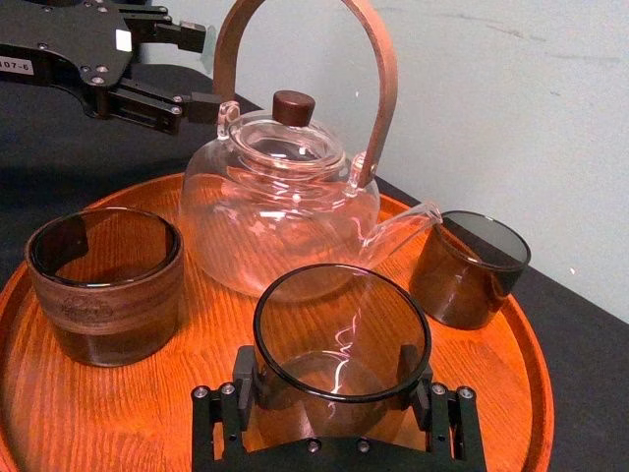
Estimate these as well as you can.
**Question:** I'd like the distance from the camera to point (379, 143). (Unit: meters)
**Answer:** Roughly 0.209 m.

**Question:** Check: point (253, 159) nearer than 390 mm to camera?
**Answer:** Yes.

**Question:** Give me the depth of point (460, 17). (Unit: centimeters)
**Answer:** Looks like 36.1 cm.

